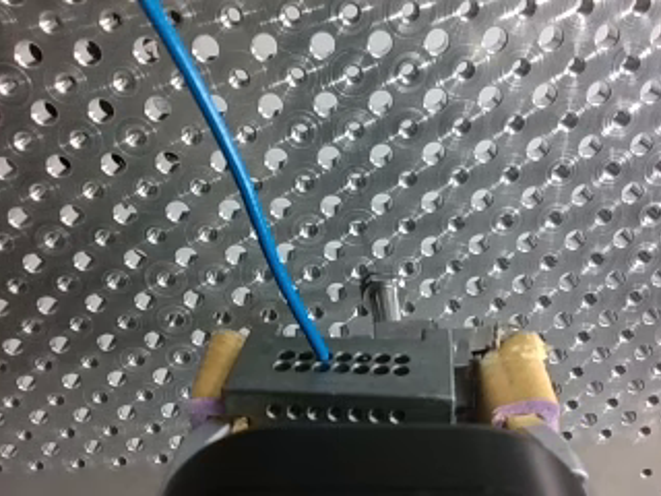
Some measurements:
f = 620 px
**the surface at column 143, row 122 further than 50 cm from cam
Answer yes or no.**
No

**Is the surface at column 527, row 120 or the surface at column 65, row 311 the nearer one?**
The surface at column 527, row 120

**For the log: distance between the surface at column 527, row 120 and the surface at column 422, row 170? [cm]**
4.3 cm

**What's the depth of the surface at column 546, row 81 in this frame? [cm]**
22.3 cm

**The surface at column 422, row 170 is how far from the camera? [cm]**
23.9 cm

